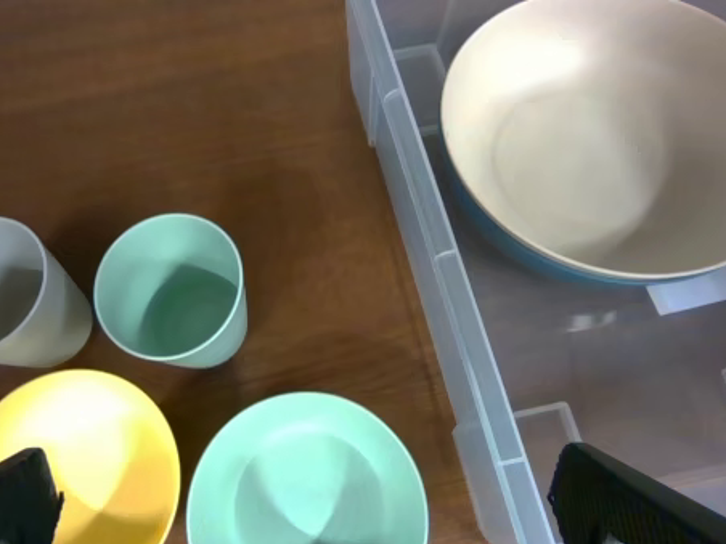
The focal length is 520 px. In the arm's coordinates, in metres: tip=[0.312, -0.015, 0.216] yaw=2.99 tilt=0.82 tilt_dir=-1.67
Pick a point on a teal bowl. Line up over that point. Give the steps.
Teal bowl: at (305, 503)
Spot straight below the gripper: (326, 482)
Offset right in the image ≈ -0.012 m
Offset up in the image ≈ -0.011 m
Image right, in the arm's axes = (cos(yaw), sin(yaw)) = (cos(2.99), sin(2.99)) = (-0.989, 0.151)
Image up, in the arm's axes = (-sin(yaw), cos(yaw)) = (-0.151, -0.989)
Move = offset right · image right + offset up · image up = -0.012 · (-0.989, 0.151) + (-0.011) · (-0.151, -0.989) = (0.014, 0.009) m
Goal = tip + move = (0.312, -0.015) + (0.014, 0.009) = (0.326, -0.006) m
Distance to move = √(0.014² + 0.009²) = 0.017 m
Lined up already (within 0.02 m)? 0.017 < 0.02, so yes
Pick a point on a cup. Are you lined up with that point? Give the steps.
Cup: at (171, 305)
Spot straight below the gripper: (326, 482)
Offset right in the image ≈ -0.100 m
Offset up in the image ≈ 0.107 m
Image right, in the arm's axes = (cos(yaw), sin(yaw)) = (cos(2.99), sin(2.99)) = (-0.989, 0.151)
Image up, in the arm's axes = (-sin(yaw), cos(yaw)) = (-0.151, -0.989)
Move = offset right · image right + offset up · image up = -0.100 · (-0.989, 0.151) + 0.107 · (-0.151, -0.989) = (0.083, -0.121) m
Goal = tip + move = (0.312, -0.015) + (0.083, -0.121) = (0.395, -0.136) m
Distance to move = √(0.083² + (-0.121)²) = 0.147 m
Lined up (within 0.02 m)? 0.147 ≥ 0.02, so no
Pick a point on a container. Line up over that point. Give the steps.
Container: at (545, 342)
Spot straight below the gripper: (326, 482)
Offset right in the image ≈ 0.138 m
Offset up in the image ≈ 0.085 m
Image right, in the arm's axes = (cos(yaw), sin(yaw)) = (cos(2.99), sin(2.99)) = (-0.989, 0.151)
Image up, in the arm's axes = (-sin(yaw), cos(yaw)) = (-0.151, -0.989)
Move = offset right · image right + offset up · image up = 0.138 · (-0.989, 0.151) + 0.085 · (-0.151, -0.989) = (-0.149, -0.063) m
Goal = tip + move = (0.312, -0.015) + (-0.149, -0.063) = (0.163, -0.078) m
Distance to move = √((-0.149)² + (-0.063)²) = 0.162 m
Lined up already (within 0.02 m)? 0.162 ≥ 0.02, so no
